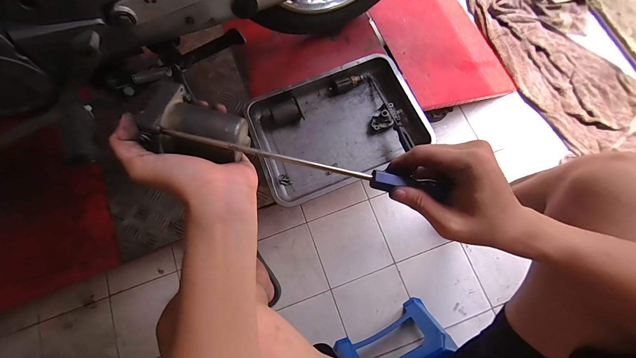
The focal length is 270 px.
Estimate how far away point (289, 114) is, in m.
0.64
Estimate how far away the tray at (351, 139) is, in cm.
65.5
